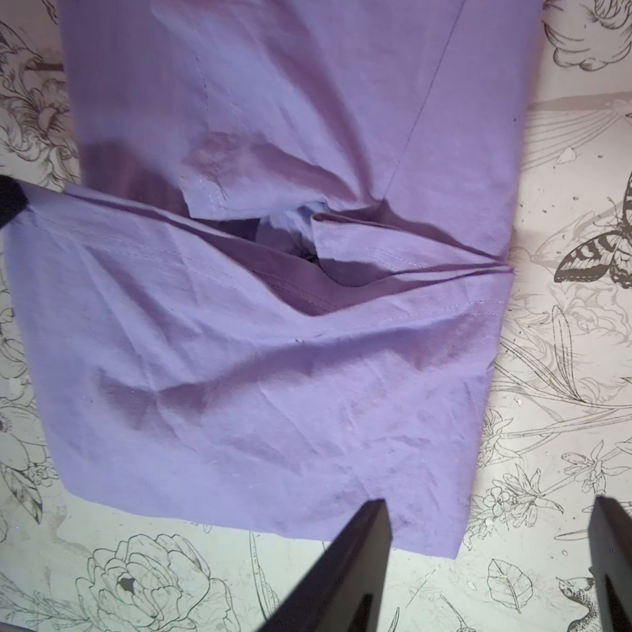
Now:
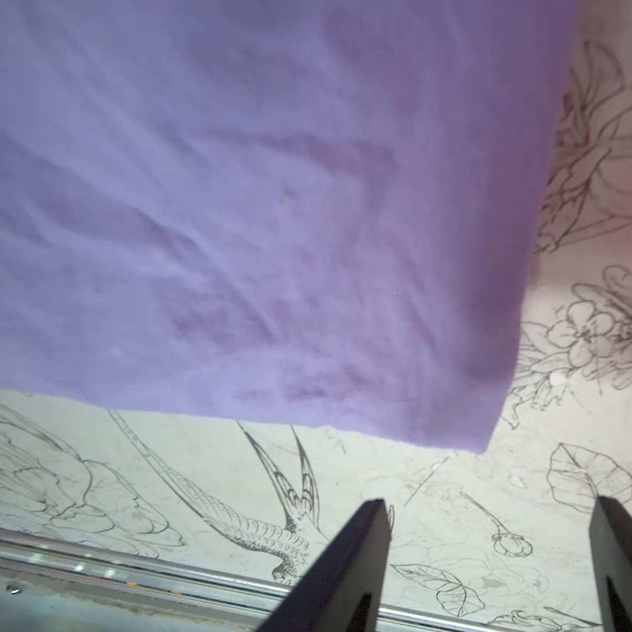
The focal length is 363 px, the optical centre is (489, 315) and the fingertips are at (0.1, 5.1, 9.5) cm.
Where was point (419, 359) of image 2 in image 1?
[432, 513]
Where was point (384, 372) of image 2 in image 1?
[417, 518]
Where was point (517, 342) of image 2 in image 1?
[470, 504]
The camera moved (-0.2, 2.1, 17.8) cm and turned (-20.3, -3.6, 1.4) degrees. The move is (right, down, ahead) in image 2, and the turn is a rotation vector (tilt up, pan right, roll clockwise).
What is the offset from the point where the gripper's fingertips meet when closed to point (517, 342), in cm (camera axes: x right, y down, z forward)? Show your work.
In image 1: (470, 504)
Lens distortion: small
Corrected for the turn = (470, 504) rotated by (20.3, 3.6, -1.4) degrees = (497, 361)
Parallax in x = 497 - 517 = -20 px
Pixels from centre = 497 - 489 = 8 px
Depth = (focal length * move right - pixels from centre * move ahead) / parallax = (363 * (-0.2) - 8 * 17.8) / (-20) = (-72.6 - 142.4) / (-20) = -215 / (-20) = 10.8 cm
Right of the camera = (x - centre x) * depth / focal length = (517 - 489) * 10.8 / 363 = 0.8 cm
Down from the camera = (y - centre y) * depth / focal length = (342 - 315) * 10.8 / 363 = 0.8 cm
Offset = (right, down, depth) - fingertips = (0.8, 0.8, 10.8) - (0.1, 5.1, 9.5) = (0.7, -4.3, 1.3) cm
Would closing now pinch that exact spot? no
